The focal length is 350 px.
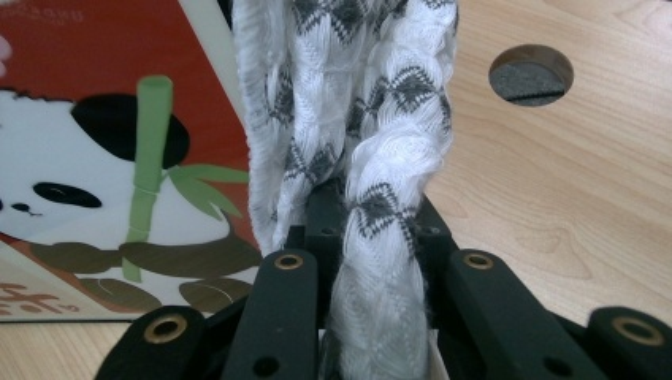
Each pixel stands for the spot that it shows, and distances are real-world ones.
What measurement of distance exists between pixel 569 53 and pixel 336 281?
237 mm

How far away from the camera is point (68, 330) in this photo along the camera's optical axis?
23.8 cm

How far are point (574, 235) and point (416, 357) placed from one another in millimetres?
160

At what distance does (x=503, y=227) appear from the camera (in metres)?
0.193

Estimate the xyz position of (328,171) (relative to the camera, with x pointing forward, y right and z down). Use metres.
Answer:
(0.092, -0.002, -0.005)

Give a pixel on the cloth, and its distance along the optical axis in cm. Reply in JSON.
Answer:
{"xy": [357, 119], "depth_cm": 8.7}

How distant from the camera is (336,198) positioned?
0.091 meters

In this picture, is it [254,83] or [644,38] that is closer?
[254,83]

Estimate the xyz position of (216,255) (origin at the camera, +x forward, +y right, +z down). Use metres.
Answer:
(0.148, -0.051, 0.028)

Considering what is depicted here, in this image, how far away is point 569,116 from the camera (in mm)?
206

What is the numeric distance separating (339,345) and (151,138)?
0.076m

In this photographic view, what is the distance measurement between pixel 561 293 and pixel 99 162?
209 mm

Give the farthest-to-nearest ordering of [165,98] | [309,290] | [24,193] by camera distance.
1. [24,193]
2. [165,98]
3. [309,290]

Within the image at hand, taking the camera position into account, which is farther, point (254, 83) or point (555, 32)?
point (555, 32)

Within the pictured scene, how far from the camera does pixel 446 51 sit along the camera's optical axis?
8.0cm

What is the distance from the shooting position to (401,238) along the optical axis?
7.1cm

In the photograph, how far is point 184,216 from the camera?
126mm

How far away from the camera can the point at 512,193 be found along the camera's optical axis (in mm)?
198
